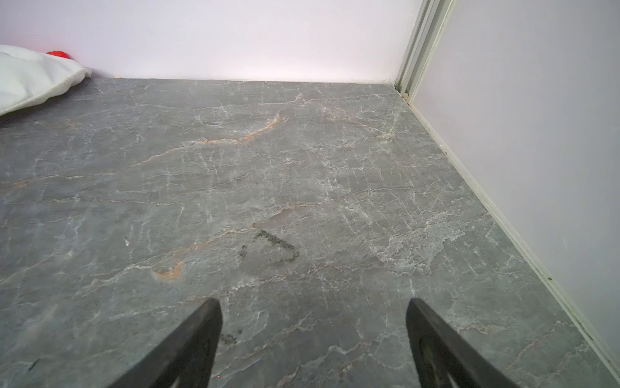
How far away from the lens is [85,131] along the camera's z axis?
0.842 ft

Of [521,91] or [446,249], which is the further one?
[521,91]

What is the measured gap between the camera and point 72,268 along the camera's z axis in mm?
162

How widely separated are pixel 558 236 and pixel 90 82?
59.8 centimetres

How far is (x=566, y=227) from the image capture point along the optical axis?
0.19 metres

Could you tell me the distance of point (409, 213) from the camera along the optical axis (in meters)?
0.22

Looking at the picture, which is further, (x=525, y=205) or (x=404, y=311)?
(x=525, y=205)

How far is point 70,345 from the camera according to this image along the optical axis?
0.13m

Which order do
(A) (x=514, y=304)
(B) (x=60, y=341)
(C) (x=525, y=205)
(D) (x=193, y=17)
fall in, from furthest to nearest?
(D) (x=193, y=17) → (C) (x=525, y=205) → (A) (x=514, y=304) → (B) (x=60, y=341)

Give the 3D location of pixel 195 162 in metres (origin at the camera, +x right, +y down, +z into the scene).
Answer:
(-0.130, -0.026, 0.240)

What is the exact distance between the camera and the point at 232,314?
0.15 m

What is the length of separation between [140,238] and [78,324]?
0.195 feet

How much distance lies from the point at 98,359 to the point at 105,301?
0.03 m

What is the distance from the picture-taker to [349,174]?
0.817 feet

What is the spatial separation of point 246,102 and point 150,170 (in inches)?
6.30

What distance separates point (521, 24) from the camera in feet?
0.81

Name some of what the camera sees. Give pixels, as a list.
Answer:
- jacket [30, 77]

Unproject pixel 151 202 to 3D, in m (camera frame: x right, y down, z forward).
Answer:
(-0.151, 0.013, 0.203)
